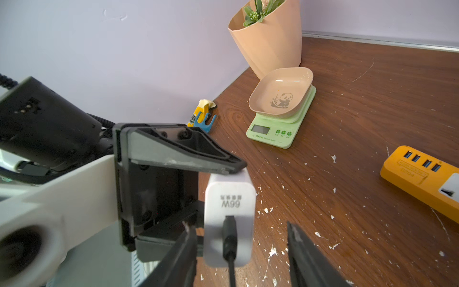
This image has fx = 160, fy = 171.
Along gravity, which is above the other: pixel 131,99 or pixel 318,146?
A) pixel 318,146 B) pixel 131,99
B
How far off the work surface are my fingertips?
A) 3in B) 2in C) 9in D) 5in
C
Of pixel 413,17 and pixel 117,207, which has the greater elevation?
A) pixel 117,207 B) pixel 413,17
A
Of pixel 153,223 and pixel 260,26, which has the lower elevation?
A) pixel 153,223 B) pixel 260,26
B
